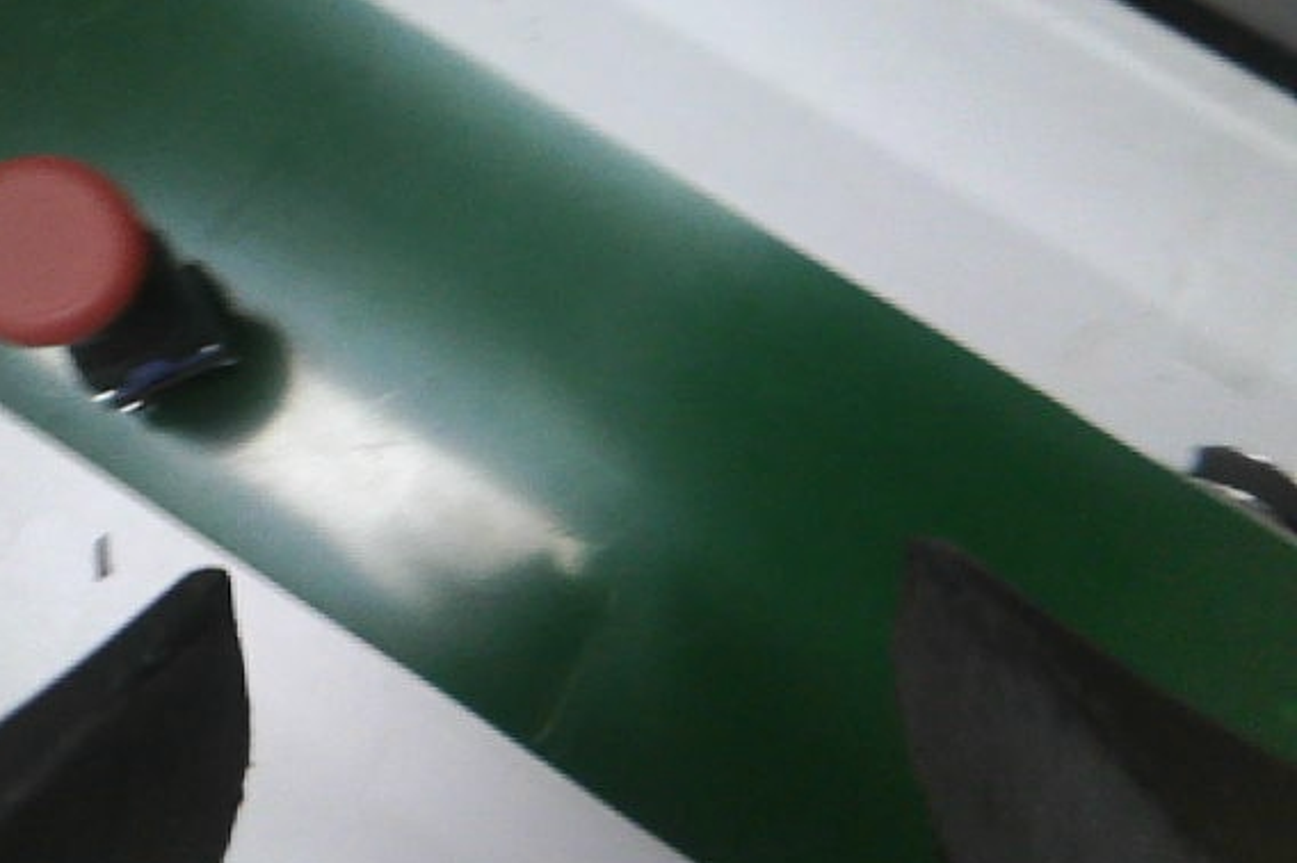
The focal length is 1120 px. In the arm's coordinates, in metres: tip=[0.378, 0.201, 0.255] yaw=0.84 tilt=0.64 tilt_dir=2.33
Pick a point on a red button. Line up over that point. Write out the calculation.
Red button: at (42, 238)
Spot straight below the gripper: (547, 655)
Gap right in the image ~ -0.078 m
Gap up in the image ~ 0.062 m
Image right, in the arm's axes = (cos(yaw), sin(yaw)) = (cos(0.84), sin(0.84)) = (0.667, 0.745)
Image up, in the arm's axes = (-sin(yaw), cos(yaw)) = (-0.745, 0.667)
Move = gap right * image right + gap up * image up = -0.078 * (0.667, 0.745) + 0.062 * (-0.745, 0.667) = (-0.098, -0.017) m
New position = tip + move = (0.378, 0.201) + (-0.098, -0.017) = (0.280, 0.184) m
Length of the move = sqrt((-0.098)**2 + (-0.017)**2) = 0.099 m
Lined up before the move (within 0.02 m)? 0.099 >= 0.02, so no
